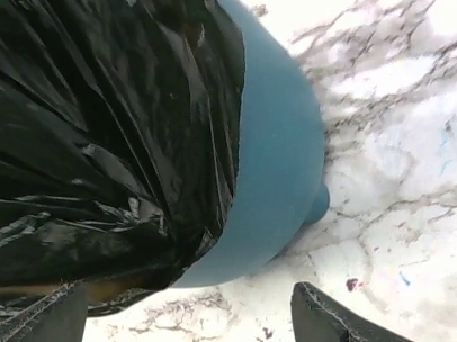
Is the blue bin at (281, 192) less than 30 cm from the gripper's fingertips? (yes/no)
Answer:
Yes
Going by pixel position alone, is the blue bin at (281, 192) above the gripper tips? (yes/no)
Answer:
Yes
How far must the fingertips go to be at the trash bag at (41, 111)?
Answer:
7.5 cm
